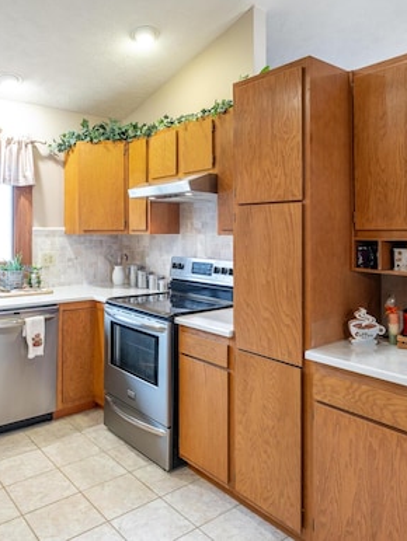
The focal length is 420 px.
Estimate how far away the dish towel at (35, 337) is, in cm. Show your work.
Opposite edges: (34, 316), (34, 358)
Real size: about 29.8 cm
Apparent size = 358 - 316 = 42 px
Distance = focal length * real size / apparent size = 420 * 29.8 / 42 = 298.0 cm
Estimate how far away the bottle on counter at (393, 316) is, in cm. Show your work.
Opposite edges: (390, 295), (396, 343)
Real size: about 22.6 cm
Apparent size = sqrt((396 - 390)^2 + (343 - 295)^2) = 48 px
Distance = focal length * real size / apparent size = 420 * 22.6 / 48 = 197.8 cm
